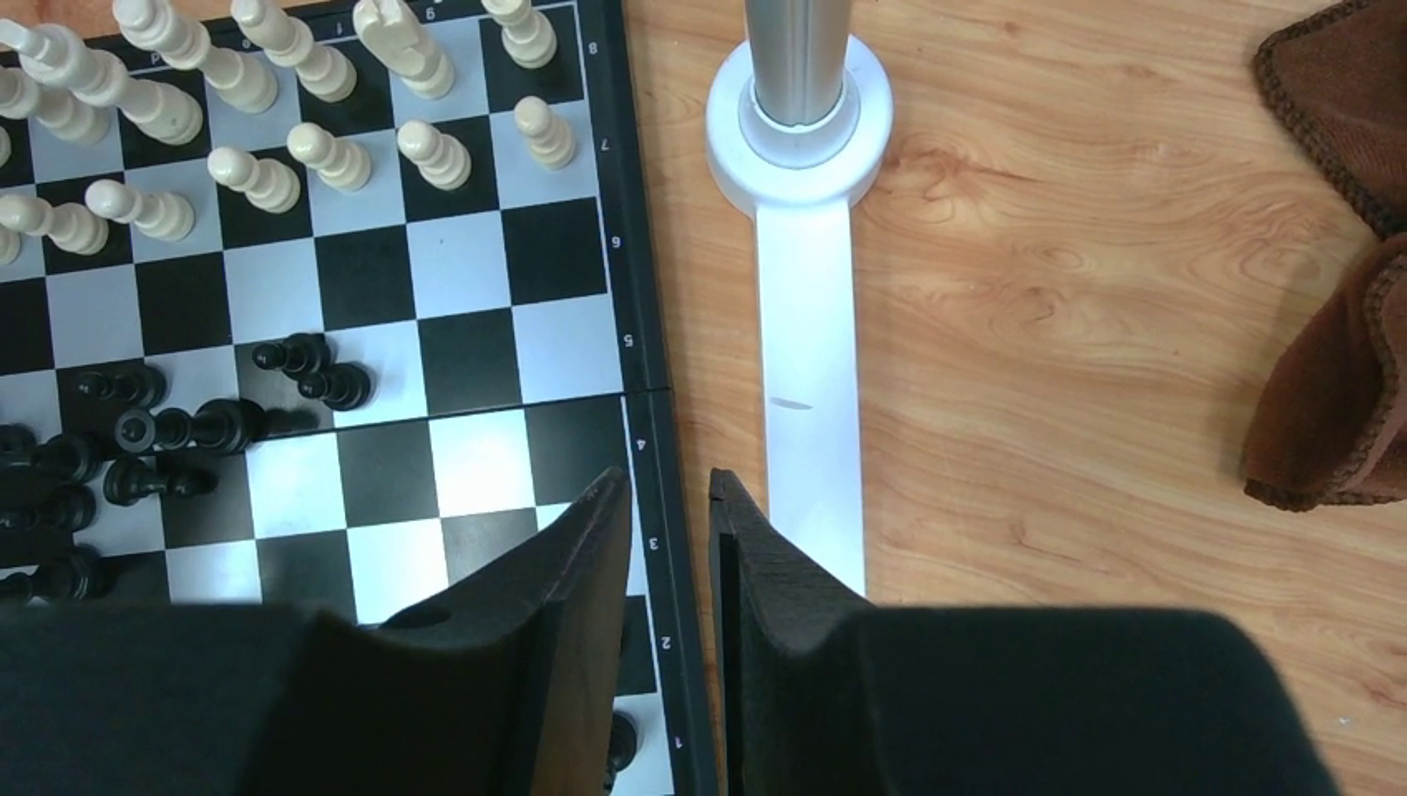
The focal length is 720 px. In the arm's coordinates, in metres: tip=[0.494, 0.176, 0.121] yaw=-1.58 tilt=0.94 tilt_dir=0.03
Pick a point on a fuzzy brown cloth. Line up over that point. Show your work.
Fuzzy brown cloth: pixel (1333, 395)
Where the gripper would land: (693, 472)
Error right in the image ≈ 0.195 m
Error up in the image ≈ 0.024 m
Image right, in the arm's axes = (cos(yaw), sin(yaw)) = (cos(-1.58), sin(-1.58)) = (-0.009, -1.000)
Image up, in the arm's axes = (-sin(yaw), cos(yaw)) = (1.000, -0.009)
Move = error right × image right + error up × image up = 0.195 × (-0.009, -1.000) + 0.024 × (1.000, -0.009) = (0.022, -0.195) m
Goal = tip + move = (0.494, 0.176) + (0.022, -0.195) = (0.516, -0.019) m
Length of the move = √(0.022² + (-0.195)²) = 0.196 m
Lined up before moving (within 0.02 m)? 0.196 ≥ 0.02, so no
